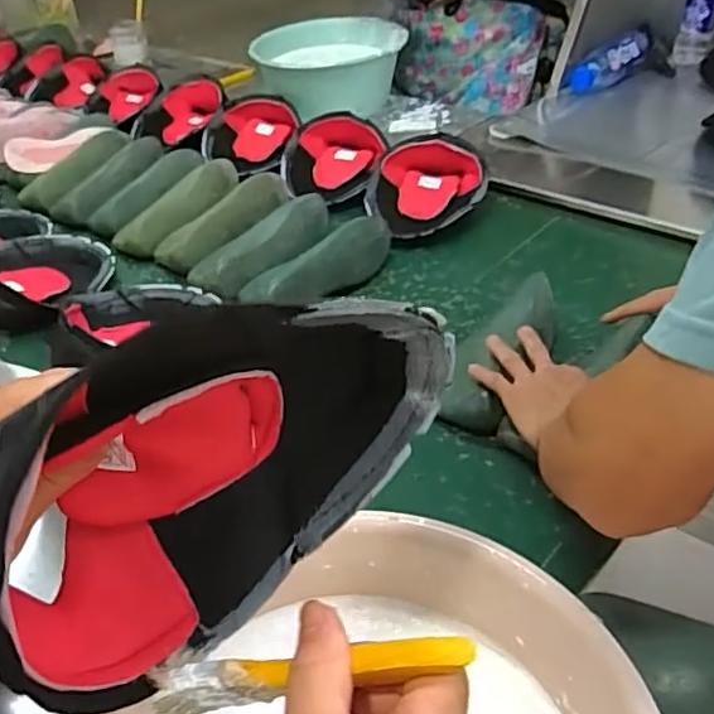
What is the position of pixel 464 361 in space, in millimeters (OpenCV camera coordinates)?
(114, 8, 787)

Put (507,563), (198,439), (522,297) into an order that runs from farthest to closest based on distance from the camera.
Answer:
(522,297) > (507,563) > (198,439)

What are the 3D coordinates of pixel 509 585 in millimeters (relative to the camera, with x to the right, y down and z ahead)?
(97, 149, 455)

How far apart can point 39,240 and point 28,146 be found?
1.116 ft

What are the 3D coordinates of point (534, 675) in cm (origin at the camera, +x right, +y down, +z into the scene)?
(11.4, 20.7, 45.4)

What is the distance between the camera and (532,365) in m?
0.728

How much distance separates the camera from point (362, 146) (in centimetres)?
132.3

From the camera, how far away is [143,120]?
1.526 meters

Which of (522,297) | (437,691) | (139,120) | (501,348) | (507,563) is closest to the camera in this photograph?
(437,691)

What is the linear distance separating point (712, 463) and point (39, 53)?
1962 millimetres

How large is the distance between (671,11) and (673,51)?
0.306 feet

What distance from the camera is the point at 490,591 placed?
465 millimetres

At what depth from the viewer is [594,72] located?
1477mm

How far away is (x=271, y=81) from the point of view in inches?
59.26

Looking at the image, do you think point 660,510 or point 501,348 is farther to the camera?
point 501,348

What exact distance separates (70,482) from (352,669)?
0.144m

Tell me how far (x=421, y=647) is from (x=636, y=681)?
209 millimetres

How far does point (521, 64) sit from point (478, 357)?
40.61 inches

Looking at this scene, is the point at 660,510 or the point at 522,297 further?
the point at 522,297

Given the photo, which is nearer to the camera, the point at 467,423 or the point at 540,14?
the point at 467,423

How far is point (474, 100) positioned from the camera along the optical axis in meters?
1.573

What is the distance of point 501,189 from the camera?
125.8 centimetres

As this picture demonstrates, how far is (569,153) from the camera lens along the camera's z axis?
134.5cm
